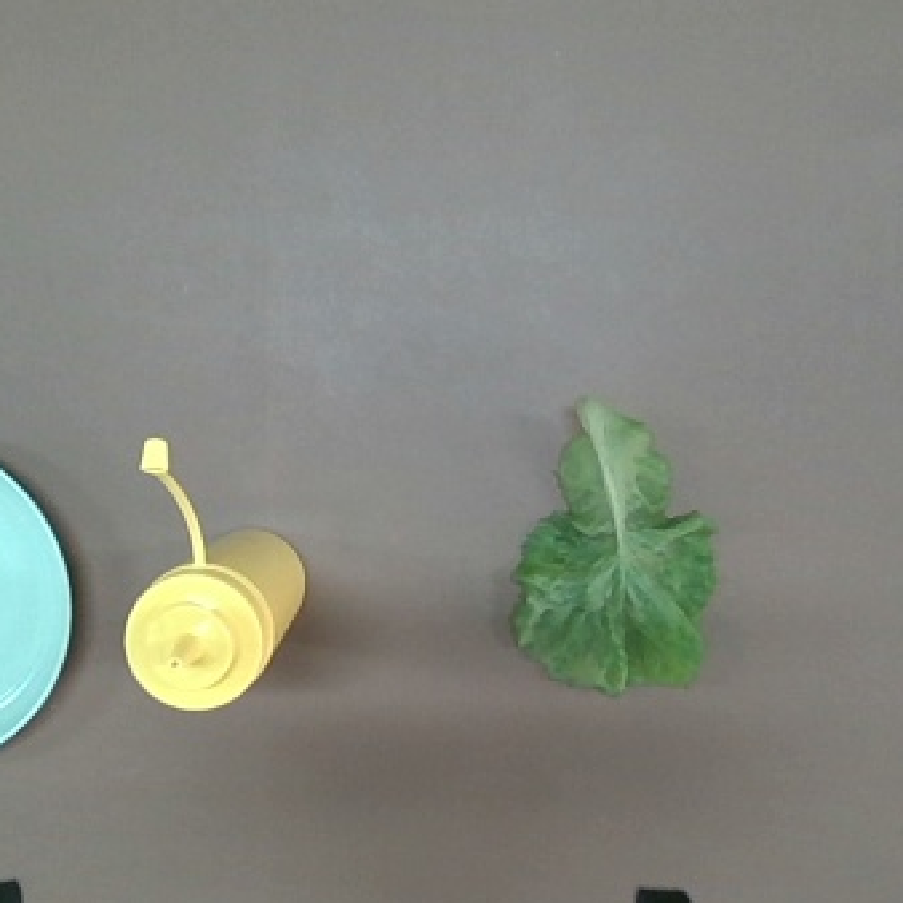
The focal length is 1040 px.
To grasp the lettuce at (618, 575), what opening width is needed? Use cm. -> 10.9
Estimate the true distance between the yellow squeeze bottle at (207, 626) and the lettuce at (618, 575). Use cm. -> 25.7
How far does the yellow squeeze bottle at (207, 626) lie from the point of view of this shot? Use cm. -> 43.7
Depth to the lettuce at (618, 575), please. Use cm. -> 59.1
